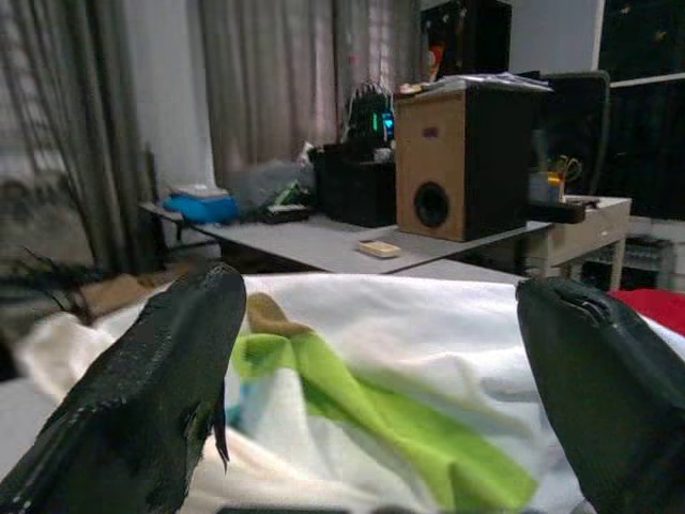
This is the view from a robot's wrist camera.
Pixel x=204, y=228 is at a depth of 128 cm.
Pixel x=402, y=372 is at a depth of 18 cm.
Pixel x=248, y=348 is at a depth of 19 cm.
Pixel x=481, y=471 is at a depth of 16 cm.
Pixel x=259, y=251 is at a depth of 102 cm.
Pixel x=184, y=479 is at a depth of 7 cm.
